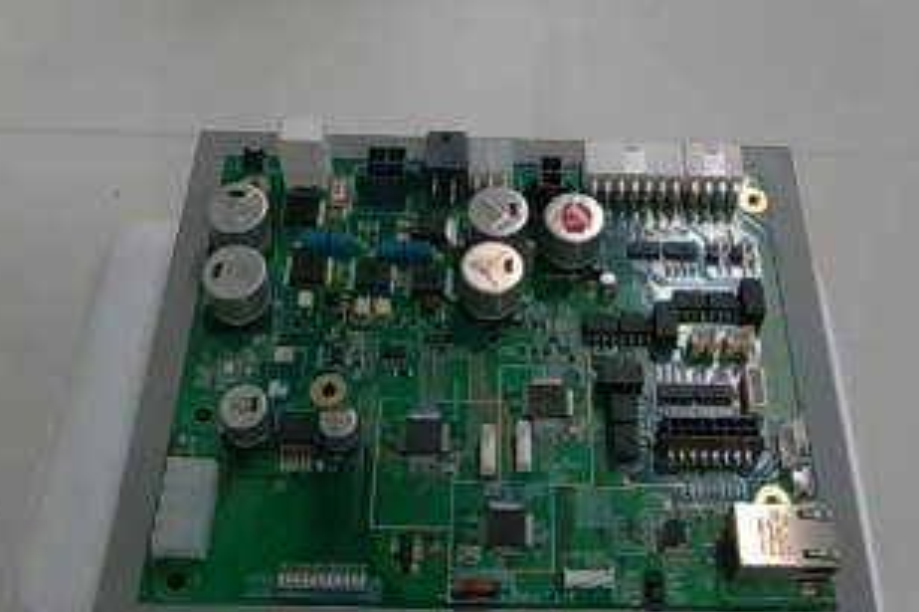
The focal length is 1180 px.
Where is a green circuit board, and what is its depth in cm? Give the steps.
Pixel: (622, 425)
Edges: (184, 374), (795, 385)
Size in the image = √((795 - 184)² + (385 - 374)²) = 611 px
True size ≈ 16.8 cm
Depth = focal length × true size / size in the image = 1180 × 16.8 / 611 = 32.4 cm
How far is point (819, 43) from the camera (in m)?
0.629
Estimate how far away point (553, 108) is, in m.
0.587
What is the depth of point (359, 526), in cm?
29.7
